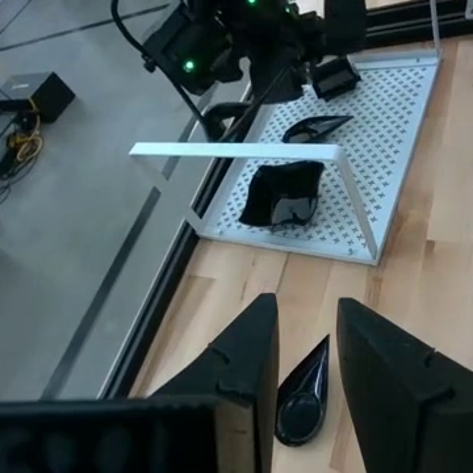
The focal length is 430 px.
- the dark teardrop-shaped mini plate located at (x=300, y=385) distance from viewpoint: 371 millimeters.
- wrist frame vert delta from the gripper axis to the dark teardrop-shaped mini plate located at (x=300, y=385): Down 190 millimeters.
